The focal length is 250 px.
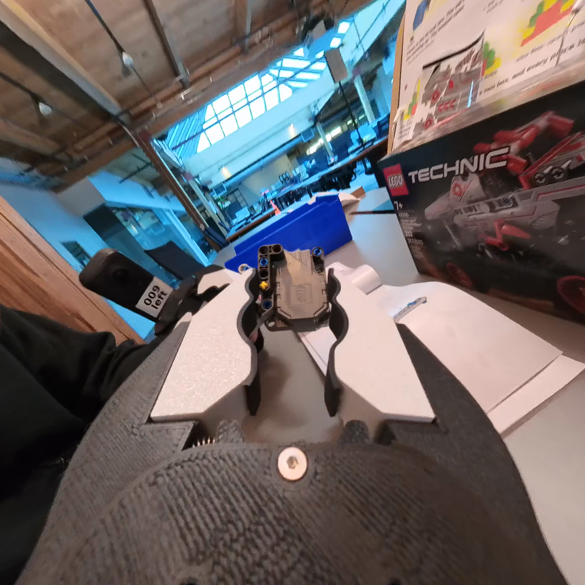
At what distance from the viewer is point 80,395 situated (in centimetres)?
36.1

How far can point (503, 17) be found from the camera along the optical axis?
0.766 feet

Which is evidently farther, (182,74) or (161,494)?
(182,74)

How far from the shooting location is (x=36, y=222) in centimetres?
358.1

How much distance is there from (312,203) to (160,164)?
5.209 m

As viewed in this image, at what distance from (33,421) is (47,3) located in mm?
4187

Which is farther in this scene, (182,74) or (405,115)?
(182,74)

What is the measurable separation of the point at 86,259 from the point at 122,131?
7.652 feet

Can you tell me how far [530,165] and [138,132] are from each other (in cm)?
583.9

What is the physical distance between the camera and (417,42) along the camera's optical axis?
341mm

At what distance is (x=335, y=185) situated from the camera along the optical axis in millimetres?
4283

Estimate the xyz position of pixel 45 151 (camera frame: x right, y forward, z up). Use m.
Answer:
(-3.767, 3.744, 2.150)

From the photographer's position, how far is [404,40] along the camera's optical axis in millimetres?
368

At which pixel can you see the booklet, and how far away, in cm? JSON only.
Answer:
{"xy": [459, 332], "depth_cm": 17.3}

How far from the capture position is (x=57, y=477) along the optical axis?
261 millimetres

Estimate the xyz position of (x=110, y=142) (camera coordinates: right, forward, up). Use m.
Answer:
(-3.209, 4.319, 2.646)

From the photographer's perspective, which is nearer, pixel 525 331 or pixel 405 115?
pixel 525 331

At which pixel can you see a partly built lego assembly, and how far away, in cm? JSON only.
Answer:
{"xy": [297, 291], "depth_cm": 14.1}

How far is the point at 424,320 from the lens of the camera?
188mm
